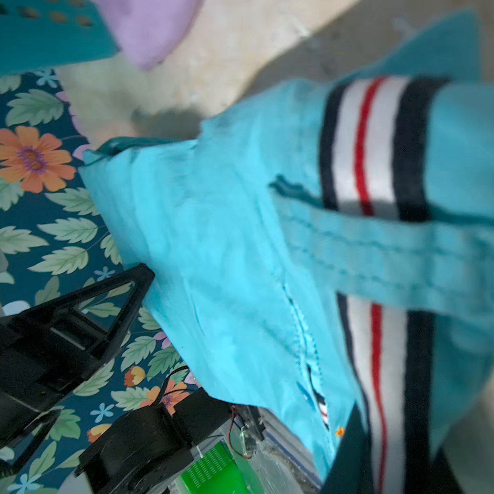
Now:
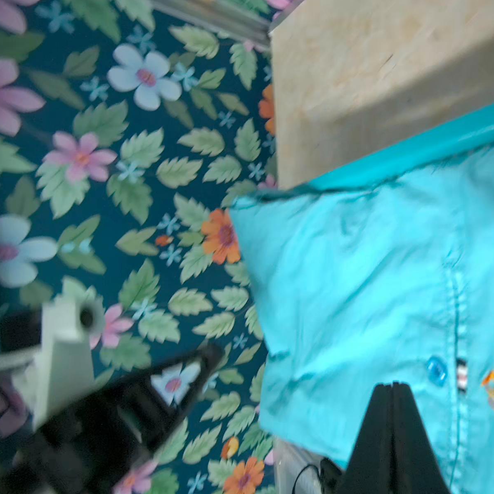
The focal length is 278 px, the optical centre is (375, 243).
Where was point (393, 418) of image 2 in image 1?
on the gripper
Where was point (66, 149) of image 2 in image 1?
out of view
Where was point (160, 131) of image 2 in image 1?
out of view
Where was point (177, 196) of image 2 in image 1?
out of view
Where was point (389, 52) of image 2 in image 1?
out of view
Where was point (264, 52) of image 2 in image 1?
out of view
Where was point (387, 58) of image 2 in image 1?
out of view
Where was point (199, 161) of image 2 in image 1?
out of view
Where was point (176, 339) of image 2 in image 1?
[9, 281]
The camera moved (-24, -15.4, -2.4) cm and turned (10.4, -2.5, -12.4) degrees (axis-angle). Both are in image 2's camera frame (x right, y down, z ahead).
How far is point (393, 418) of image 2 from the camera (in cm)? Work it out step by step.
In image 1: it moves with the camera, so can't triangulate
Estimated depth ≈ 7.5 cm
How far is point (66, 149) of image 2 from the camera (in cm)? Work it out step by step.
In image 1: out of view, so can't triangulate
Estimated depth ≈ 39.3 cm
